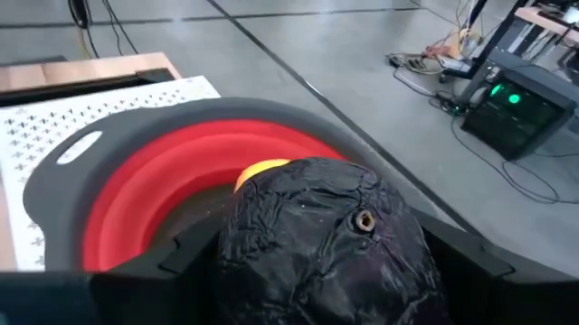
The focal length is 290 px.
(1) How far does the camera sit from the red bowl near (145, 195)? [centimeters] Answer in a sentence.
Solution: The z-distance from the camera to the red bowl near (145, 195) is 18.8 centimeters.
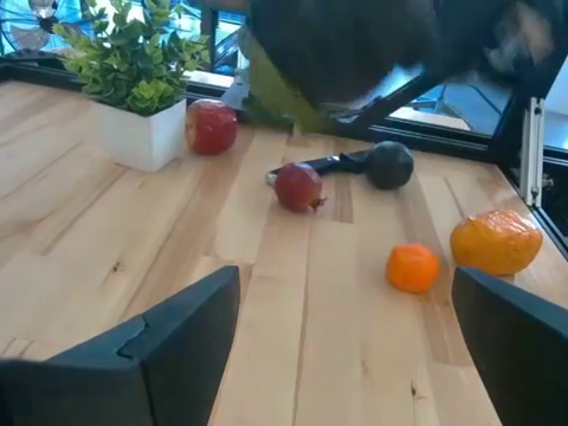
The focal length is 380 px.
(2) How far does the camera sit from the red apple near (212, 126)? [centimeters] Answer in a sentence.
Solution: The z-distance from the camera to the red apple near (212, 126) is 44.3 centimeters.
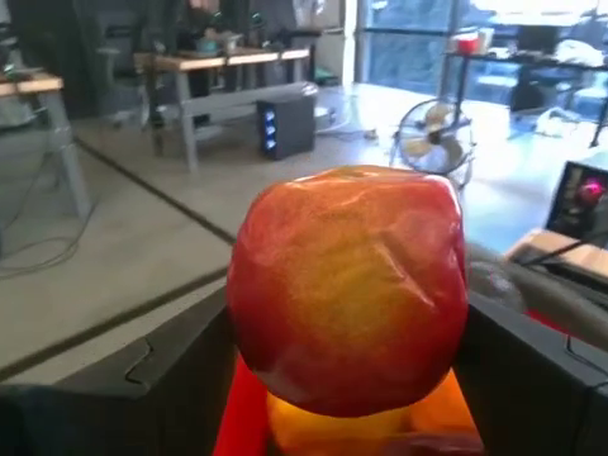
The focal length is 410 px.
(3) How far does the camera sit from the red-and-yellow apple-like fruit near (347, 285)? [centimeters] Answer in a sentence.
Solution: The z-distance from the camera to the red-and-yellow apple-like fruit near (347, 285) is 8.2 centimeters.
